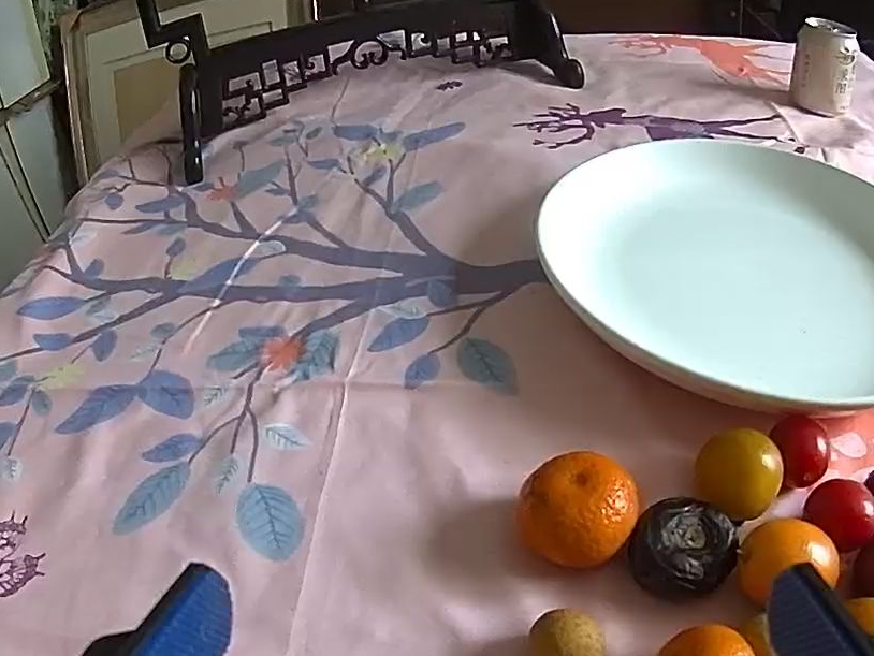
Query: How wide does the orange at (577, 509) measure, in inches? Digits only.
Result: 1.6
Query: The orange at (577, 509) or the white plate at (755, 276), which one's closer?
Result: orange
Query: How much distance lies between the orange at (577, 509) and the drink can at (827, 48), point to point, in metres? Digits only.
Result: 0.536
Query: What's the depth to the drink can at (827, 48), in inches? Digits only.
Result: 20.0
